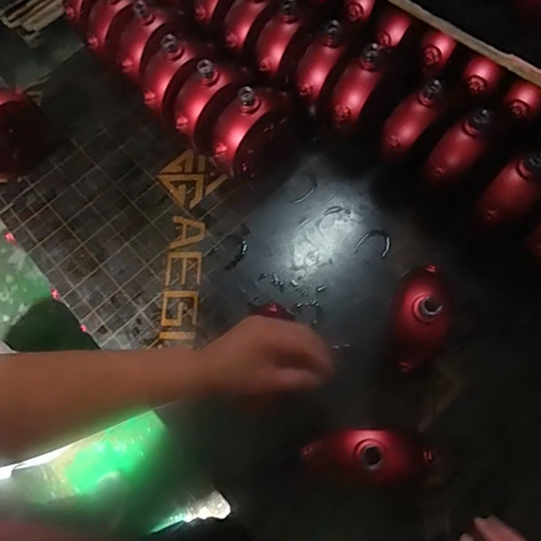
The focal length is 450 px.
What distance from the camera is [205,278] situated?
0.686 m

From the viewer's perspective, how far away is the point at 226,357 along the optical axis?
16.70 inches

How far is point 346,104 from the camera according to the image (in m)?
0.641

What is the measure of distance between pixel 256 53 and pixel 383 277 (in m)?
0.391

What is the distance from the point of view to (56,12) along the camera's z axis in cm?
160.3

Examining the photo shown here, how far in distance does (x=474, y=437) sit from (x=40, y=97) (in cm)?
89.2

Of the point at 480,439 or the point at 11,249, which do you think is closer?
the point at 480,439

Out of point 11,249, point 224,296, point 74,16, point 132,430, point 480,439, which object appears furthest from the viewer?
point 11,249

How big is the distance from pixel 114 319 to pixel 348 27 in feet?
1.951

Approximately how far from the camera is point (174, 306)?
2.212ft

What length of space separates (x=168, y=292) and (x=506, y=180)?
1.593ft

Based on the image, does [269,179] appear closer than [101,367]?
No

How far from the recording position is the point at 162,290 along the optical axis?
2.256 feet

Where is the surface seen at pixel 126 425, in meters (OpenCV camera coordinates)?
(-0.400, 0.431, 1.258)

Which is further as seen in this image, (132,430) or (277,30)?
(132,430)

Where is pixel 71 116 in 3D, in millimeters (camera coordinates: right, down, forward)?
(-357, -276, 810)

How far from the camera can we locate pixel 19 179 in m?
0.778

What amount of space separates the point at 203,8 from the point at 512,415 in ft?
2.484

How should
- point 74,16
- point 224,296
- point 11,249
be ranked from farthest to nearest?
point 11,249
point 74,16
point 224,296

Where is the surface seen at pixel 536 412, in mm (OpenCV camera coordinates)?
(334, 178, 568)

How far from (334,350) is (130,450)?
0.887m

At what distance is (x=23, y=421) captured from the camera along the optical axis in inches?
13.55

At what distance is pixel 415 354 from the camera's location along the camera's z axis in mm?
513
